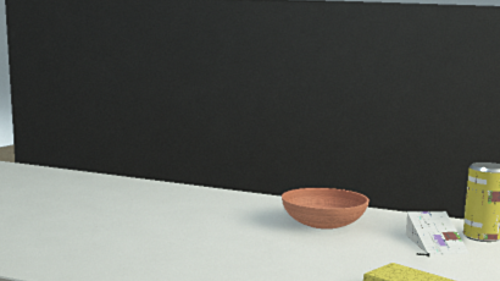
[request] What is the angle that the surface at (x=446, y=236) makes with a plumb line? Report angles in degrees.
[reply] 69°.
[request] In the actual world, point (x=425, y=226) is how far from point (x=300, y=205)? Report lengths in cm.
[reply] 20.4 centimeters.
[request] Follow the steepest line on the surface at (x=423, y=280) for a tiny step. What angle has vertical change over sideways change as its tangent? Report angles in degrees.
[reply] 0°.
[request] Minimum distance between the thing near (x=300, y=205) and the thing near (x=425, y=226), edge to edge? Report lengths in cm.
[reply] 7.0 centimeters.
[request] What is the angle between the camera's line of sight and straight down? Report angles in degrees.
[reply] 81°.
